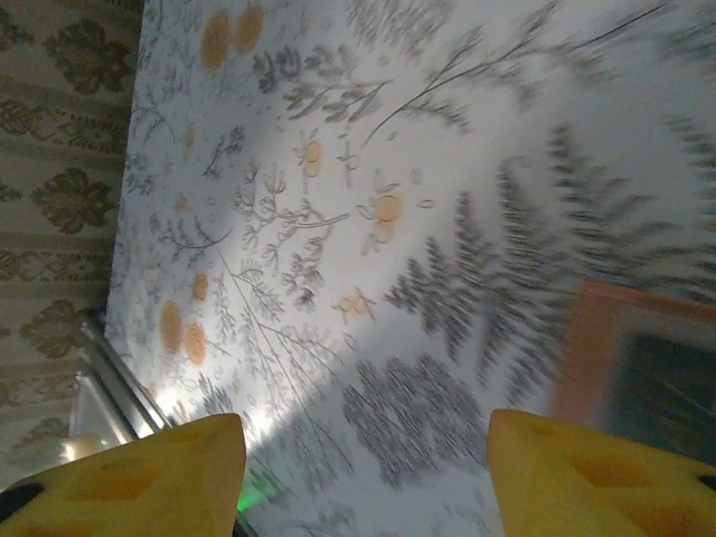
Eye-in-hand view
The spot at (663, 220) further away than the spot at (149, 88)? Format: JSON
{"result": false}

The spot at (445, 52) further away than the spot at (669, 406)? Format: JSON
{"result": true}

The spot at (478, 479) further away than the spot at (93, 82)? Format: JSON
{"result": false}

Please tell me the depth of the spot at (518, 301) as seen from the camera. Give it in inches. Format: JSON
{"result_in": 5.6}

Tell me how far it is between the spot at (445, 52) and the spot at (669, 406). Give it in inches. Format: JSON
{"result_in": 5.4}

If I drew a straight line from the spot at (93, 82) to the spot at (518, 301), how long would it be (inches)? Format: JSON
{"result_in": 18.4}

What's the spatial distance between the spot at (478, 479) and the spot at (149, 88) (inches)? Format: JSON
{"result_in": 14.8}

